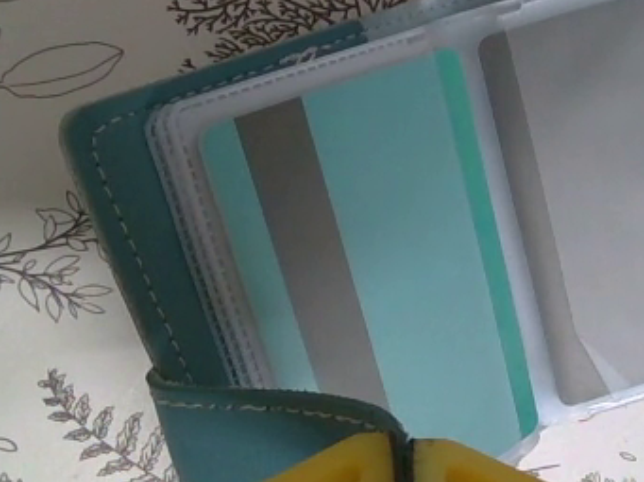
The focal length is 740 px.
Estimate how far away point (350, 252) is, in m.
0.132
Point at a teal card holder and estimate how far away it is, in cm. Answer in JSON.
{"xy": [435, 216], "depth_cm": 13.9}
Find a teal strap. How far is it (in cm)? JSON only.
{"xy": [229, 437], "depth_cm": 11.9}
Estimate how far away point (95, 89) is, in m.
0.132
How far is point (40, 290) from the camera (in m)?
0.134
